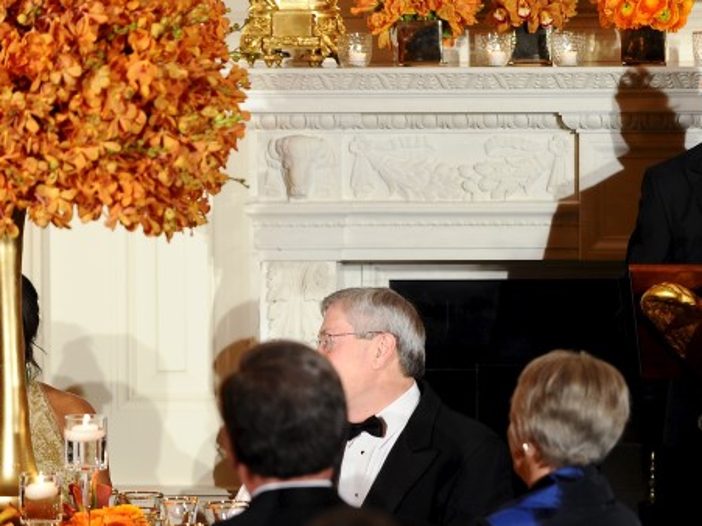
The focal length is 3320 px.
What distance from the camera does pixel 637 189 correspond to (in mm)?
10366

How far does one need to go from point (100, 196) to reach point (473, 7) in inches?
182

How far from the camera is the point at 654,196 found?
9016mm

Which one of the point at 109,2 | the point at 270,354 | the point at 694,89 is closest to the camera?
the point at 270,354

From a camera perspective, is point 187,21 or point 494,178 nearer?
point 187,21

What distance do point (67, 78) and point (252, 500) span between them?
1.20 meters

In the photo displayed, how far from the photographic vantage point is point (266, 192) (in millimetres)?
10388

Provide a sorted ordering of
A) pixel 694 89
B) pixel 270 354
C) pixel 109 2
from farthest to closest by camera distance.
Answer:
pixel 694 89, pixel 109 2, pixel 270 354

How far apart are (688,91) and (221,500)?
408 centimetres

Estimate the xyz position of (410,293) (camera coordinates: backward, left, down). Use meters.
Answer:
(-11.03, -0.20, 0.10)

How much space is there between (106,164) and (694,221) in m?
3.48

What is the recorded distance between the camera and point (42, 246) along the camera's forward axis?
1130cm

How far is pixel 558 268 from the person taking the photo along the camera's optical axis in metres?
10.9

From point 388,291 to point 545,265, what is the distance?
3.38 meters

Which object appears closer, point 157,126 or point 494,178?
point 157,126

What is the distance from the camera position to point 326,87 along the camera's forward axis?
10.3 metres

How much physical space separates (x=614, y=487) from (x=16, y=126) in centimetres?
553

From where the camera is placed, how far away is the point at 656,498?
10592 mm

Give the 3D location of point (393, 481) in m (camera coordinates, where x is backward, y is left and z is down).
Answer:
(-7.29, -0.09, 0.48)

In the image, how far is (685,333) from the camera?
6.75 meters

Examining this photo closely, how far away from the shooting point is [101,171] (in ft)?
18.8

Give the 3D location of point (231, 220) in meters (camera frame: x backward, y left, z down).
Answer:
(-11.25, 0.41, -0.14)

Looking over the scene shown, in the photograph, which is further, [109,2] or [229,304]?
[229,304]
